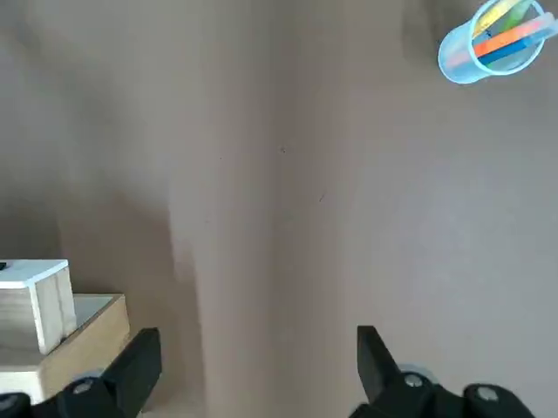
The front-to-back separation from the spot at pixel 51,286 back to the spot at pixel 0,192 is 13 centimeters.
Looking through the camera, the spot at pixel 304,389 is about 63 centimeters away.
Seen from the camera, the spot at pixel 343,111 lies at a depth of 52 centimeters.
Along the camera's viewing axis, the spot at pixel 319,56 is 50 centimeters out.
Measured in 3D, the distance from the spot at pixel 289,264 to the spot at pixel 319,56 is 33 centimeters.
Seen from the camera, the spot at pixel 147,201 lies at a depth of 57 centimeters.
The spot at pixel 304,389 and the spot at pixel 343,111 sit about 50 centimeters from each other.
